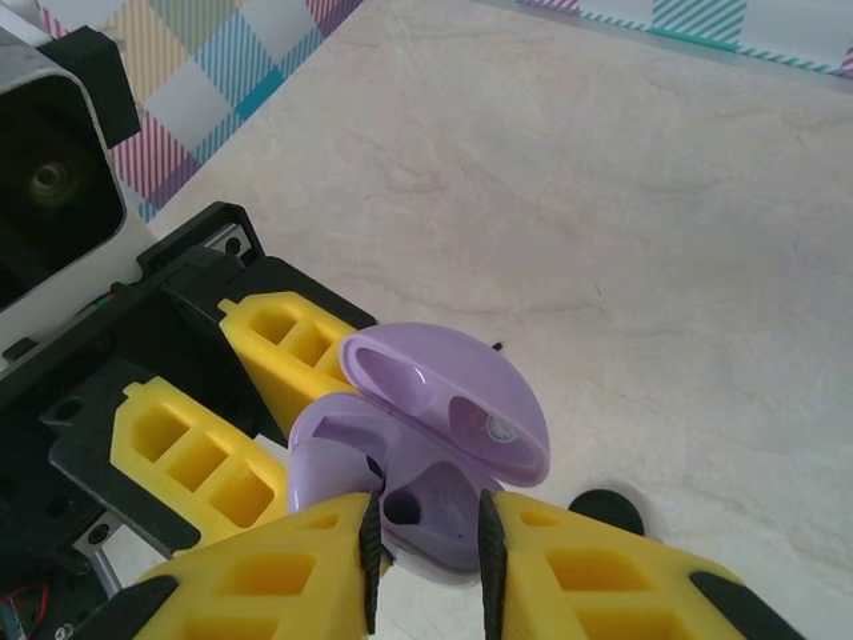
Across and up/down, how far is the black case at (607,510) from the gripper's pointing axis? right by 12 centimeters / down by 19 centimeters
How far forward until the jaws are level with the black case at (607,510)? 18 centimeters
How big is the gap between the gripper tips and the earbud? 2 centimeters
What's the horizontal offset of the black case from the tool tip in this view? right by 12 centimeters
